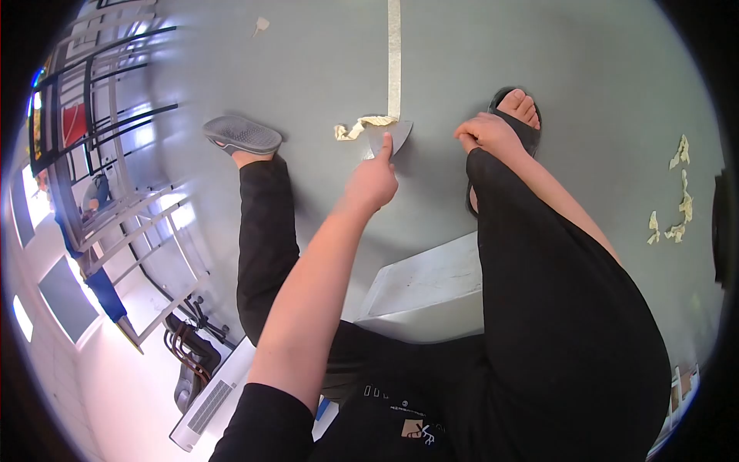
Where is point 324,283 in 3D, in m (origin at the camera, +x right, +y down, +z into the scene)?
(-0.057, 0.070, 0.290)

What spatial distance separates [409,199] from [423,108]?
203 mm

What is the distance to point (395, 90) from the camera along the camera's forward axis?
41.4cm

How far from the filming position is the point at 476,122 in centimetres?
30.1

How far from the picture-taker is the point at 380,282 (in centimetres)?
60.0

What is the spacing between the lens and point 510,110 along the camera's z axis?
12.52 inches

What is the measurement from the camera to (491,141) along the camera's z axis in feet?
0.93

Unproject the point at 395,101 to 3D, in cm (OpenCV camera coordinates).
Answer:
(5.1, -25.7, 42.8)

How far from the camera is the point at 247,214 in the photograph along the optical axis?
0.54 meters

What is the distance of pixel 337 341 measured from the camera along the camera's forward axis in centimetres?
47.7

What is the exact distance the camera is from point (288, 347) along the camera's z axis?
241 millimetres

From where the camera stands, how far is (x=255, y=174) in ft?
1.78

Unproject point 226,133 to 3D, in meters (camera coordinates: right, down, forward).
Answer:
(-0.381, -0.250, 0.505)
